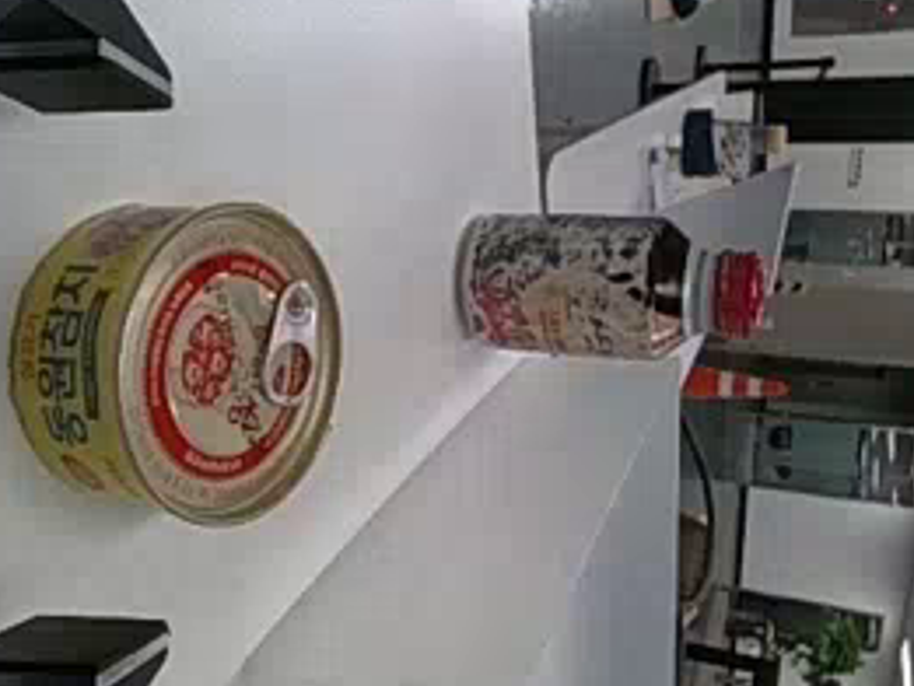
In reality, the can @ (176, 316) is 7.9 centimeters wide.
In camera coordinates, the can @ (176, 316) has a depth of 16.0 centimeters.
